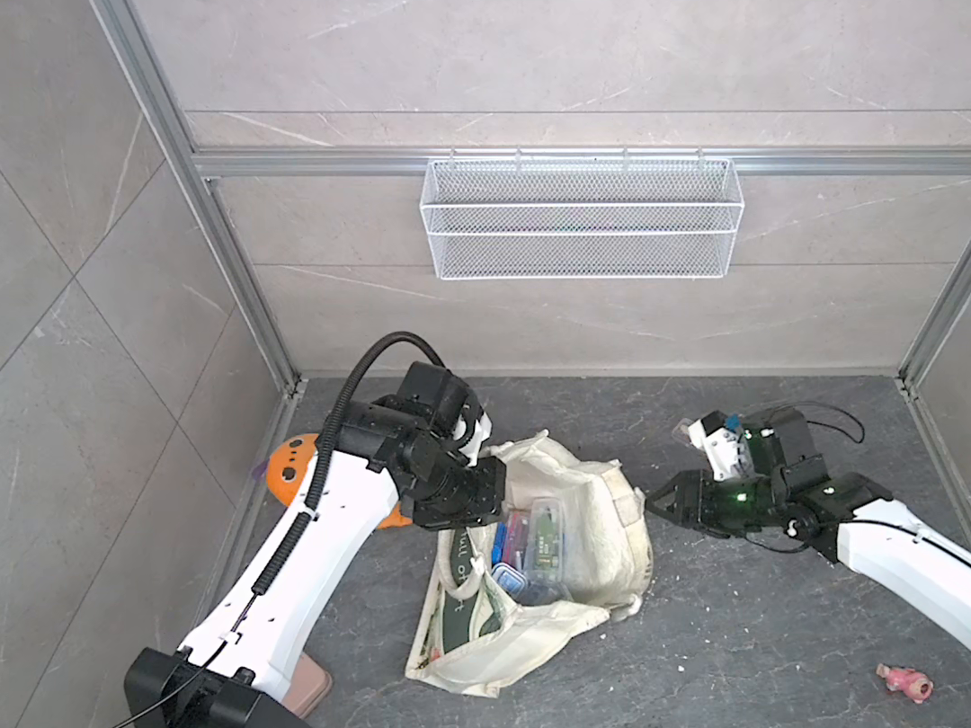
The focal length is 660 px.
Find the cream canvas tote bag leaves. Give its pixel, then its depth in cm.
(476, 637), 72.2 cm
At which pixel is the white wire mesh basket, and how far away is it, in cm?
(623, 227), 95.5 cm
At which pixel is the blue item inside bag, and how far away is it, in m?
(512, 552), 0.924 m
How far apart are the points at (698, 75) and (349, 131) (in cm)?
48.2
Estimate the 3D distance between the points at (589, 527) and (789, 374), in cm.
58.2
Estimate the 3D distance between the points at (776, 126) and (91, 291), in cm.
89.8
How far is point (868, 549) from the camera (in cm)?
57.6
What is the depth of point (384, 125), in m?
0.906
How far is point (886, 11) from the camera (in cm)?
80.7
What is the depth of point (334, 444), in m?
0.526
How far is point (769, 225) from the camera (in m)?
1.033
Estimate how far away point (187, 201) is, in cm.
95.5
